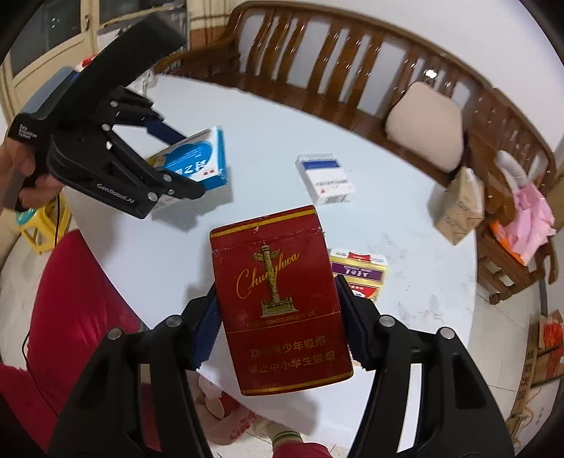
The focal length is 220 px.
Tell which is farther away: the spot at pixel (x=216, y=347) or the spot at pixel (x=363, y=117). Seen from the camera, of the spot at pixel (x=216, y=347) and the spot at pixel (x=363, y=117) the further one is the spot at pixel (x=363, y=117).
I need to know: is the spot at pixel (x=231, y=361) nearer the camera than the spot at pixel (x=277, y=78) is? Yes.
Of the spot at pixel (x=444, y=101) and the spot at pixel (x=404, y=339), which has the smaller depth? Comparing how far the spot at pixel (x=444, y=101) and the spot at pixel (x=404, y=339) are from the camera, the nearer is the spot at pixel (x=404, y=339).
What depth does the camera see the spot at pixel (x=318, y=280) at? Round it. The spot at pixel (x=318, y=280) sits 9 centimetres from the camera.
